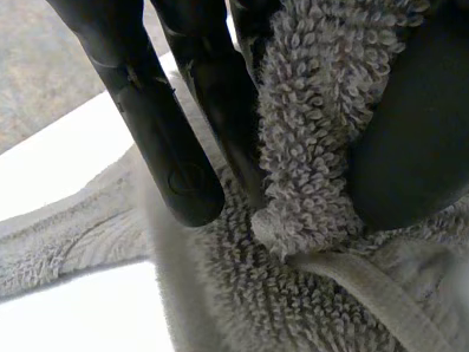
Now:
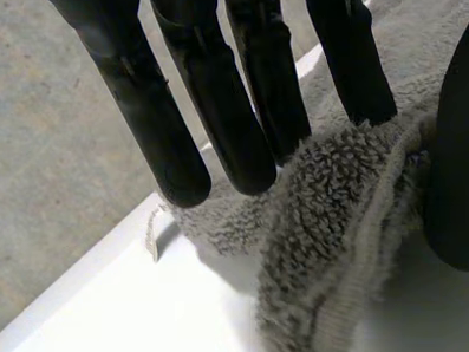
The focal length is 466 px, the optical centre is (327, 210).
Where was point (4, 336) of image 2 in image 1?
out of view
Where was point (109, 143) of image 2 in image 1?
[25, 56]
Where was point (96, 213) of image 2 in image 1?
[4, 124]
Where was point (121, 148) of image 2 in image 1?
[38, 63]
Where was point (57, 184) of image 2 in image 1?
out of view
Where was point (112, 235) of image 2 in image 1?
[18, 150]
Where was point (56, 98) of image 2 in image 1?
out of view
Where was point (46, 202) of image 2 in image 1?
out of view
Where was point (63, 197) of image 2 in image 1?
out of view
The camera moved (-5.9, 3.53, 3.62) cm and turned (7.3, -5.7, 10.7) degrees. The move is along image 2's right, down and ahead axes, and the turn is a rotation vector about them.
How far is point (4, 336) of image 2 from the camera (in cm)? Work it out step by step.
Match in image 1: out of view, so can't triangulate
Estimated depth ≈ 51.3 cm
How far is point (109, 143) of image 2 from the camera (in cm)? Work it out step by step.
Match in image 1: (25, 56)
Lens distortion: small
With the camera's turn undone = (25, 56) rotated by (-7.3, 5.7, -10.7) degrees = (78, 175)
Shift in y = 175 − 143 = 32 px
Pixels from centre = 175 − 210 = -35 px
Depth = (focal length × move down − pixels from centre × move ahead) / shift = (466 × 3.53 − (-35) × 3.62) / 32 = (1644.98 − (-126.7)) / 32 = 1771.68 / 32 = 55.4 cm
